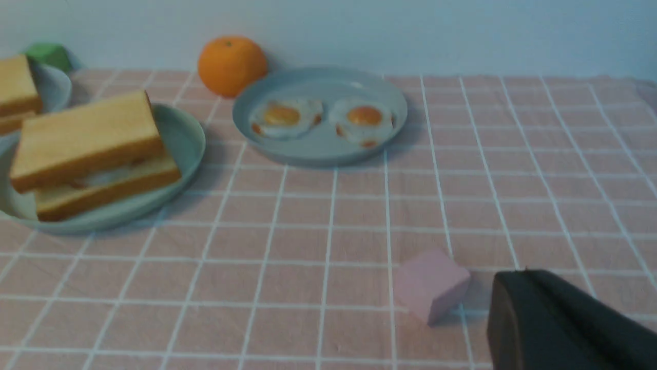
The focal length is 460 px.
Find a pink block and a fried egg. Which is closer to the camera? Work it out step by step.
Pink block: at (432, 280), depth ~ 30.1 cm
Fried egg: at (284, 118), depth ~ 50.6 cm
Comparison: 30.1 < 50.6
Closer to the camera: pink block
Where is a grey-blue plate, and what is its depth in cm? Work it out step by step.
Location: (320, 149)
Edges: (232, 116), (406, 116)
Apparent size = 406 - 232 = 174 px
Actual size ~ 18.7 cm
Depth = focal length * actual size / apparent size = 460 * 18.7 / 174 = 49.4 cm
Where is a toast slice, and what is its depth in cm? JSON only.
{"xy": [83, 140], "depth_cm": 40.9}
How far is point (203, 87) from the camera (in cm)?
58.2
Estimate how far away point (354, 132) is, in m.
0.49
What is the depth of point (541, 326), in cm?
8.8
